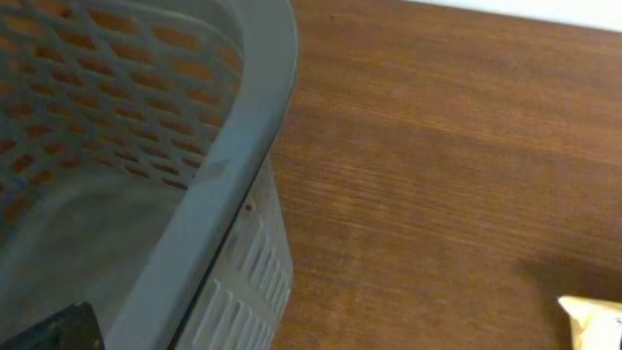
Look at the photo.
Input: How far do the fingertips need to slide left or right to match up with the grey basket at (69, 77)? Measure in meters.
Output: Close to 0.183 m left.
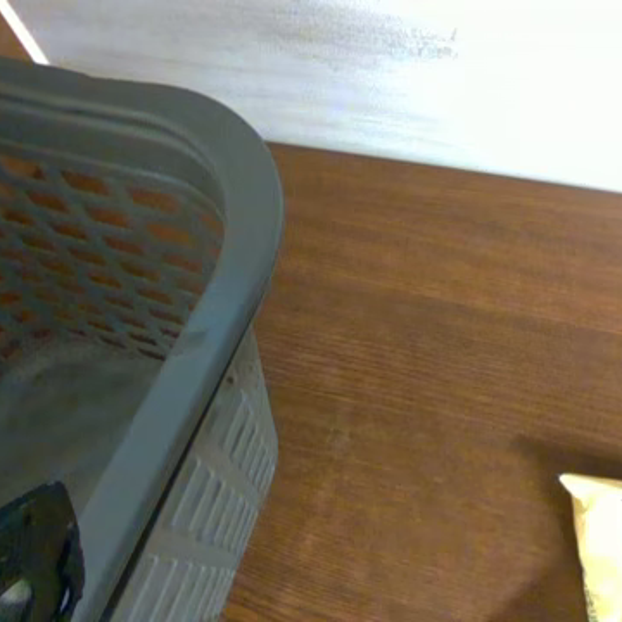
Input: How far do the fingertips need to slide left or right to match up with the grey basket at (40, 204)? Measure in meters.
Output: Close to 0.161 m left.
